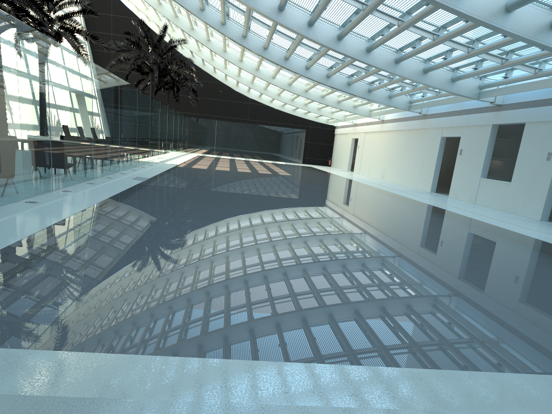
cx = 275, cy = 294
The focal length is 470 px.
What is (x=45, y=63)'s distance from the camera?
321 inches

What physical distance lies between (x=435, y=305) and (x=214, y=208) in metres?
5.78

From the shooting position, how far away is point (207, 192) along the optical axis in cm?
1173

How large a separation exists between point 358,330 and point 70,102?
872 centimetres

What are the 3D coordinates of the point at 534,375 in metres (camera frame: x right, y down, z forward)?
(1.73, 0.54, 3.14)

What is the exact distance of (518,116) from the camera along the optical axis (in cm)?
1416

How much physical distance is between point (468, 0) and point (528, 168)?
652 centimetres

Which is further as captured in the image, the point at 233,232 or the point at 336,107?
the point at 336,107

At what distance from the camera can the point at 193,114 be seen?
3730 cm

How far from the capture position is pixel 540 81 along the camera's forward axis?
1198 centimetres

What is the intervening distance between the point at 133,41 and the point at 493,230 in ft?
69.6

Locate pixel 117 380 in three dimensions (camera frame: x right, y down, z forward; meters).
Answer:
(-0.84, 0.46, 2.50)

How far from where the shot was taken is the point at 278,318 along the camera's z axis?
3.71m

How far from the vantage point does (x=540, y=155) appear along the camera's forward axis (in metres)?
13.1

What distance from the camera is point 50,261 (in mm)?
4589

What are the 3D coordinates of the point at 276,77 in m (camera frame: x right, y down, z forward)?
(0.01, -11.70, 25.39)

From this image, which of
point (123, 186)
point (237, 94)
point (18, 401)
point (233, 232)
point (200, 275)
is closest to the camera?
point (18, 401)

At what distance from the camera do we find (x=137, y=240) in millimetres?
5855

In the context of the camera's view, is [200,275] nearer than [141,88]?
Yes

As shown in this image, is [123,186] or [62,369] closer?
[62,369]

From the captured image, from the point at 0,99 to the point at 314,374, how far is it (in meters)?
6.48

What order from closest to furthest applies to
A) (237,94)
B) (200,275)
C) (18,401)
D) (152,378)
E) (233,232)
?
(18,401) → (152,378) → (200,275) → (233,232) → (237,94)

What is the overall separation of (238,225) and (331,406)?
555 cm
